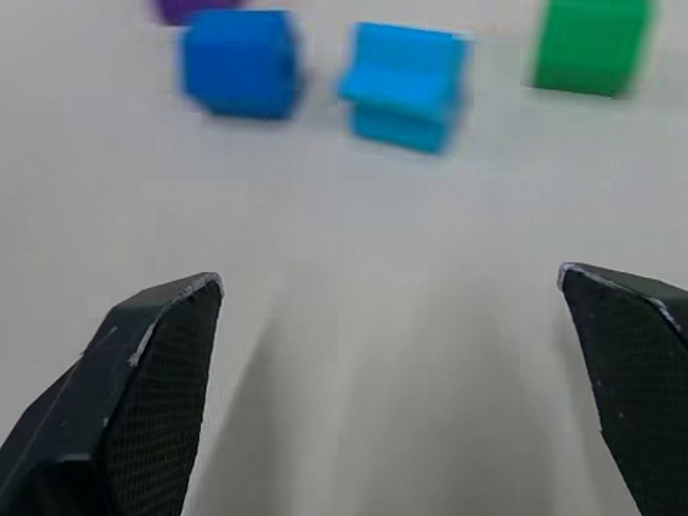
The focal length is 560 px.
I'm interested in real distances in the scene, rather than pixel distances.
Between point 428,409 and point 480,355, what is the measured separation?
17 mm

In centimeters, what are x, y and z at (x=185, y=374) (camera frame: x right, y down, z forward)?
(-2.3, 1.7, 8.1)

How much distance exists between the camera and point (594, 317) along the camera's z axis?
92mm

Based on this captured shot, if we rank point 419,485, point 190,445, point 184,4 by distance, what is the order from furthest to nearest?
point 184,4 → point 419,485 → point 190,445

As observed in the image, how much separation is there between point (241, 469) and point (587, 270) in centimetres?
7.4

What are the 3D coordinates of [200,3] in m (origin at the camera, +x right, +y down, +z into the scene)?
(-0.055, -0.098, 0.211)

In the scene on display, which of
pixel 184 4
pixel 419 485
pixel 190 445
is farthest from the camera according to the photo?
pixel 184 4

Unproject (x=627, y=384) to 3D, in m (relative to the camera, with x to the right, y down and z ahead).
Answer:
(0.041, 0.018, 0.081)

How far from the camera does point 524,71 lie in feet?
0.609

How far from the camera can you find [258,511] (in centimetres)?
10.4

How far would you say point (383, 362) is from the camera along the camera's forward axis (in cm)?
12.1

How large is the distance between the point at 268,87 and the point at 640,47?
108 millimetres

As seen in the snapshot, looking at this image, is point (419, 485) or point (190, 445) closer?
point (190, 445)

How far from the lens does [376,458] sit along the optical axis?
0.109m

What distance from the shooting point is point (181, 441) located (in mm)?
78

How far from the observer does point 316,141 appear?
0.174 m

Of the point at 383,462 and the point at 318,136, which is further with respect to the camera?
the point at 318,136

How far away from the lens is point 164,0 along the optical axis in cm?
21.2

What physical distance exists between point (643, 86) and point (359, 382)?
0.452 ft

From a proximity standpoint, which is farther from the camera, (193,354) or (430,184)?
(430,184)

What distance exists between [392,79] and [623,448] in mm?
111

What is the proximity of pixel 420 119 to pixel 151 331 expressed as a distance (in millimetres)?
107

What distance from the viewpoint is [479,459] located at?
10.6 cm
